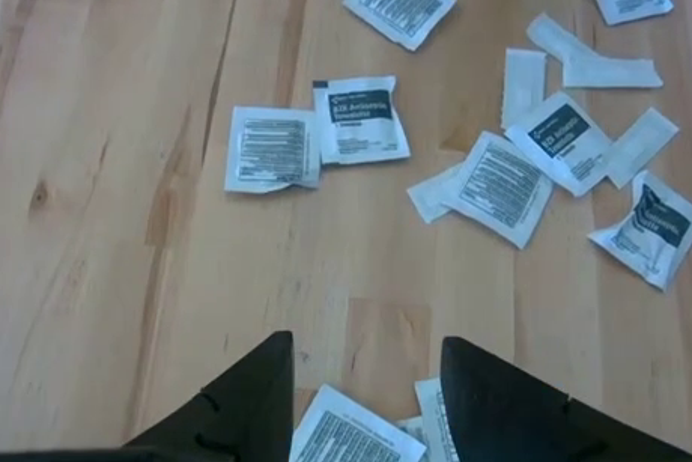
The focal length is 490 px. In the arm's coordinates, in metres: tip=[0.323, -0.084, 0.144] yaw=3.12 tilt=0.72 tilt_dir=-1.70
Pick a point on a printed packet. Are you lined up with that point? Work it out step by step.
Printed packet: at (343, 456)
Spot straight below the gripper: (327, 409)
Offset right in the image ≈ 0.008 m
Offset up in the image ≈ -0.022 m
Image right, in the arm's axes = (cos(yaw), sin(yaw)) = (cos(3.12), sin(3.12)) = (-1.000, 0.022)
Image up, in the arm's axes = (-sin(yaw), cos(yaw)) = (-0.022, -1.000)
Move = offset right × image right + offset up × image up = 0.008 × (-1.000, 0.022) + (-0.022) × (-0.022, -1.000) = (-0.008, 0.022) m
Goal = tip + move = (0.323, -0.084) + (-0.008, 0.022) = (0.315, -0.062) m
Distance to move = √((-0.008)² + 0.022²) = 0.023 m
Lined up (within 0.02 m)? 0.023 ≥ 0.02, so no
